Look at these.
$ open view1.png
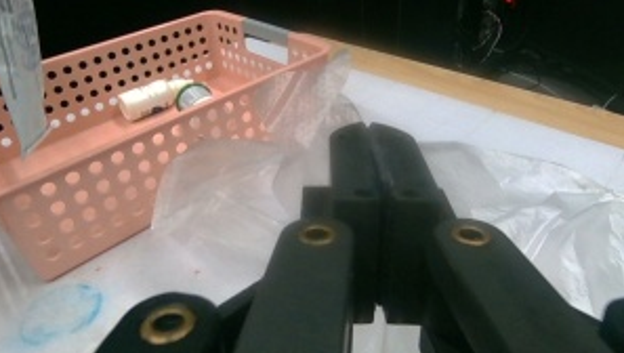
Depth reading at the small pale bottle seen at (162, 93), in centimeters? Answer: 49.2
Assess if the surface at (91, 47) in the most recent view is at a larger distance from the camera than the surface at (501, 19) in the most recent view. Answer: no
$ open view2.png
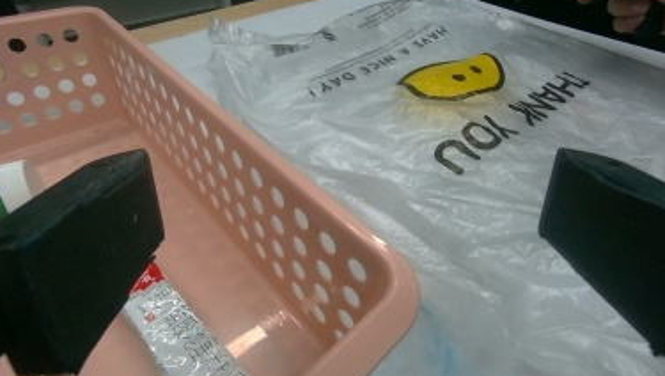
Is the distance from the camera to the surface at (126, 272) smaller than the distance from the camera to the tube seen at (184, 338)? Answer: yes
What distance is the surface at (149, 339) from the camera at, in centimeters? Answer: 16.2
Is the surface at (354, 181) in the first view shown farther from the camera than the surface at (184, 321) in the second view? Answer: no
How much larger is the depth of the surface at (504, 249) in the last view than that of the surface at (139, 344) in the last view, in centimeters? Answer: 5.3
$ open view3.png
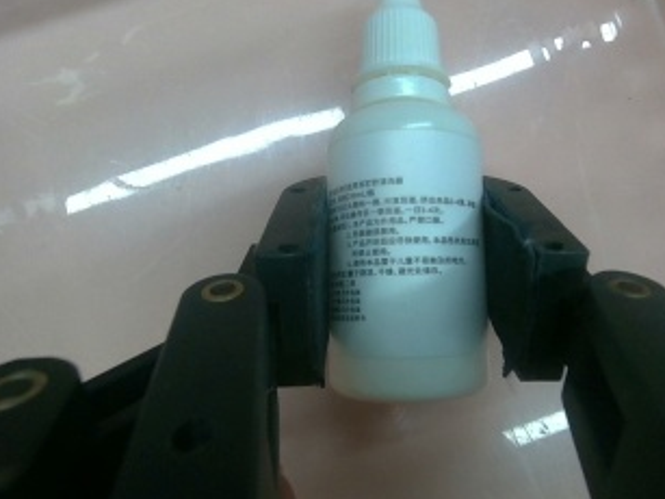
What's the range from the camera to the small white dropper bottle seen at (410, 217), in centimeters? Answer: 7.7
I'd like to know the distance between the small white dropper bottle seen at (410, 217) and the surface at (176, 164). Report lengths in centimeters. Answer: 6.3
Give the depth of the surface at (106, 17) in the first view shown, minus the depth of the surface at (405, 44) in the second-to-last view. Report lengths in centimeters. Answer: 71.3
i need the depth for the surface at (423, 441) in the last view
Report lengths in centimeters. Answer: 10.4
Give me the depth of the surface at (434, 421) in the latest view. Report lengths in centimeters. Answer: 10.4
